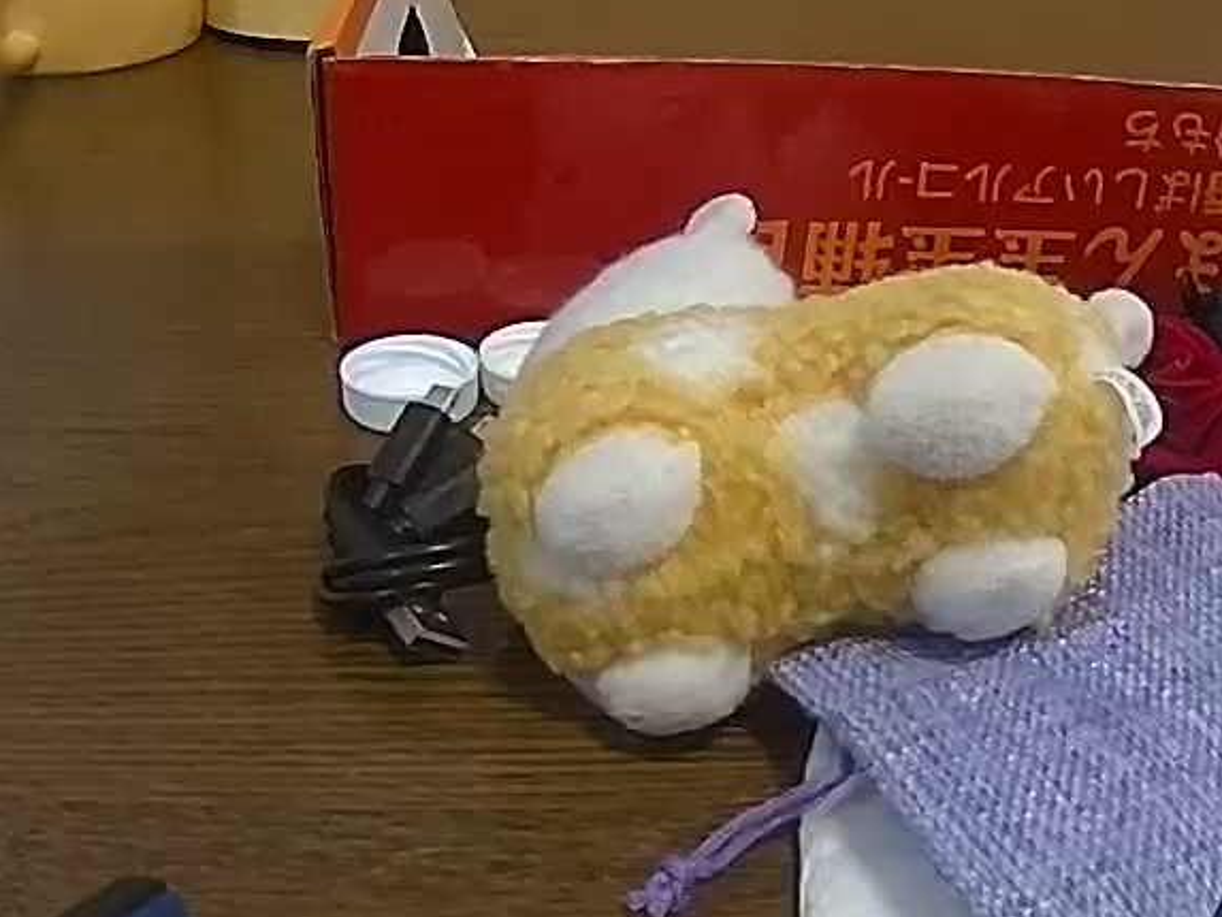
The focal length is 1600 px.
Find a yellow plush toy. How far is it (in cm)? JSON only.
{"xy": [730, 465], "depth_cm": 23.0}
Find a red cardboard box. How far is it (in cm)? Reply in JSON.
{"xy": [540, 79], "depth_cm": 33.4}
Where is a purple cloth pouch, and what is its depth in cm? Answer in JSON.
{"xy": [1216, 726], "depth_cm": 21.7}
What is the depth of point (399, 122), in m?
0.337
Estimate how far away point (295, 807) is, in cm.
23.8
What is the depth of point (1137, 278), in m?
0.374
